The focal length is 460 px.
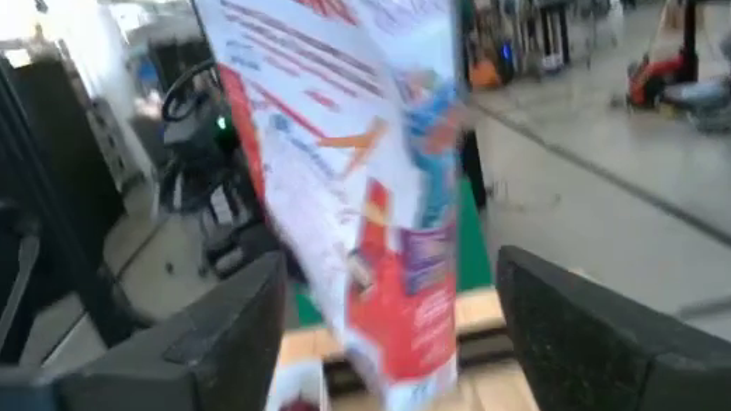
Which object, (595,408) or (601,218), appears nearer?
(595,408)

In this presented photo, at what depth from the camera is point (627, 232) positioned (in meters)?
2.582

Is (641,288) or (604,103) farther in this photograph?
(604,103)

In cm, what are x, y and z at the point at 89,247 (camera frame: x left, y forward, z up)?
(40.6, 64.5, -6.2)

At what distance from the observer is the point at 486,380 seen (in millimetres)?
688

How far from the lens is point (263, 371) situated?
85mm

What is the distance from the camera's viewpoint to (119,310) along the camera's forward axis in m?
0.667

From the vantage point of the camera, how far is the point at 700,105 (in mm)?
3947

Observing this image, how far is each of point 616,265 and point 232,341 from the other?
8.504 feet

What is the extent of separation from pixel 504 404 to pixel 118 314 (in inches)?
22.71

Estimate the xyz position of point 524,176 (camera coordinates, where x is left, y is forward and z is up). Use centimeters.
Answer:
(-125.4, 367.1, 23.5)

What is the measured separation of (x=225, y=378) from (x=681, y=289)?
8.040 ft

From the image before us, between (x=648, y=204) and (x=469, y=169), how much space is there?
3.545 feet

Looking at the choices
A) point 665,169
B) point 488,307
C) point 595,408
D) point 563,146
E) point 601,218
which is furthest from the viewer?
point 563,146

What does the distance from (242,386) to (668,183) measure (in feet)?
11.576

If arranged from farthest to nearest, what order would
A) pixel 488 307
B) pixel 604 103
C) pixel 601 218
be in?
pixel 604 103 > pixel 601 218 > pixel 488 307

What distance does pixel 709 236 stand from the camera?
2369 millimetres

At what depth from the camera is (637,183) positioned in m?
3.099

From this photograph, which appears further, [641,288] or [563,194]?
[563,194]

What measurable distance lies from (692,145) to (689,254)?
5.384 ft

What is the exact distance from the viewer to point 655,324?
2.72 inches

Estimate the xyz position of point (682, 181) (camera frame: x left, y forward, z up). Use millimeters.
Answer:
(-2016, 2974, 152)

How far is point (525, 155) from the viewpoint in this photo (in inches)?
163.63
